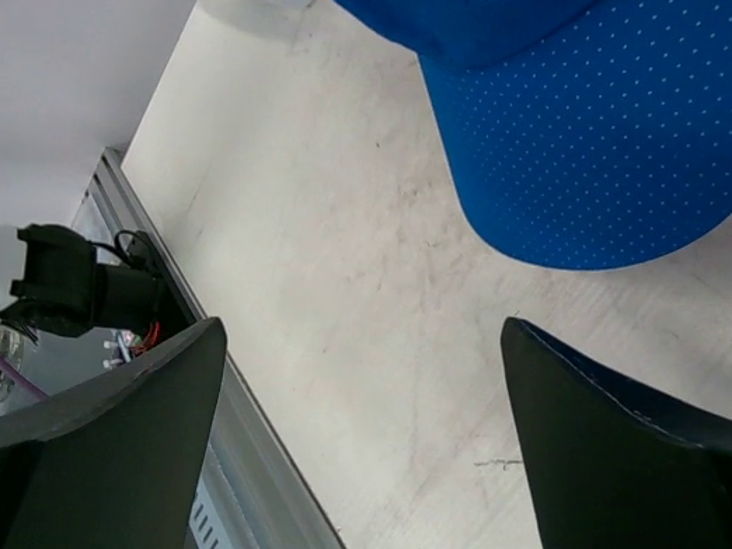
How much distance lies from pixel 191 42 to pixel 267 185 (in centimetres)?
28.0

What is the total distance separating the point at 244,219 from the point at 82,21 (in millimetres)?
382

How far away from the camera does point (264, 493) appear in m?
0.410

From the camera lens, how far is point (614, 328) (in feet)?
0.871

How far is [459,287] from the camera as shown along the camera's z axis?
1.081 feet

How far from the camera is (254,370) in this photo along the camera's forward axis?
1.470 feet

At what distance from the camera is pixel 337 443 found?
37.3 centimetres

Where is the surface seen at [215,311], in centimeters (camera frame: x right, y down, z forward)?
(-13.9, 3.4, 50.4)

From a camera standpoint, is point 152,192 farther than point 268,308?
Yes

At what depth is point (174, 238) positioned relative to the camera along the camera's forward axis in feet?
1.908

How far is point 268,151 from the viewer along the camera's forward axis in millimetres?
492

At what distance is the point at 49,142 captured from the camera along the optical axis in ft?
2.343

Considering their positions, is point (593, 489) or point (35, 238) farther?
point (35, 238)

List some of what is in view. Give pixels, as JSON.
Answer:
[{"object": "blue brim", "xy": [617, 109]}]

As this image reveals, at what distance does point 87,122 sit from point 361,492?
2.060 ft

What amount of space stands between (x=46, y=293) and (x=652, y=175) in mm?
461

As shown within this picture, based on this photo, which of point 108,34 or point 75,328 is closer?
point 75,328

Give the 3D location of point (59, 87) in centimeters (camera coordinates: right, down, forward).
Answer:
(-38.7, -23.6, 68.3)
